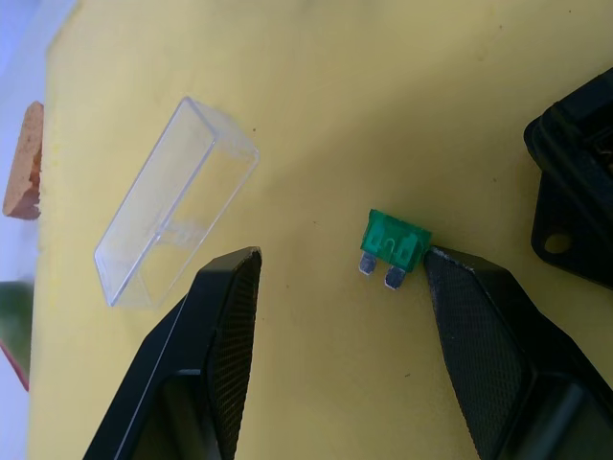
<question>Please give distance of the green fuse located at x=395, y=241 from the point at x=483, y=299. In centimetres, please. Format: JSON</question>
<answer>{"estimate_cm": 3.5}</answer>
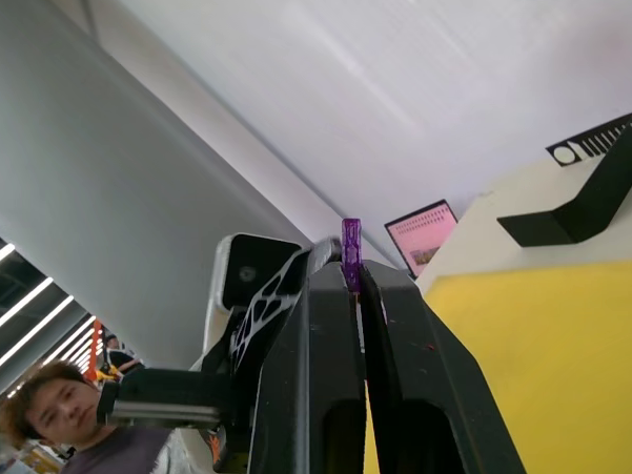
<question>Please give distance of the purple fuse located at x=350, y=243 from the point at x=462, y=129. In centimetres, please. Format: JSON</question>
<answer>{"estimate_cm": 85.7}</answer>
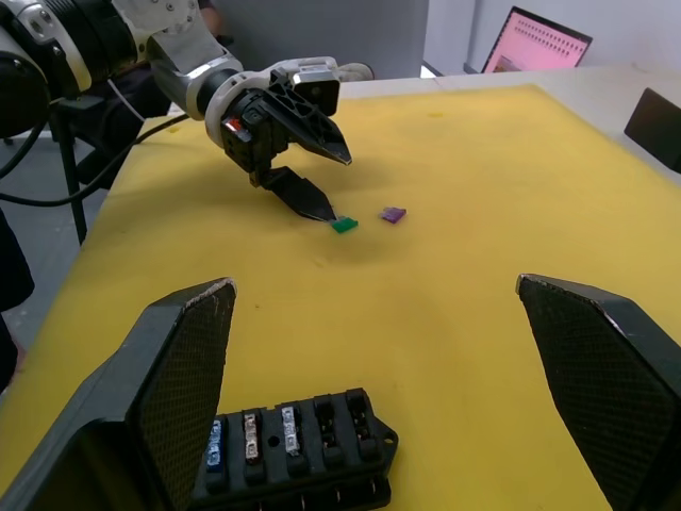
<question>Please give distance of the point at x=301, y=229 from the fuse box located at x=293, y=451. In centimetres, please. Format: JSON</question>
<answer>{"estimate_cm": 18.8}</answer>
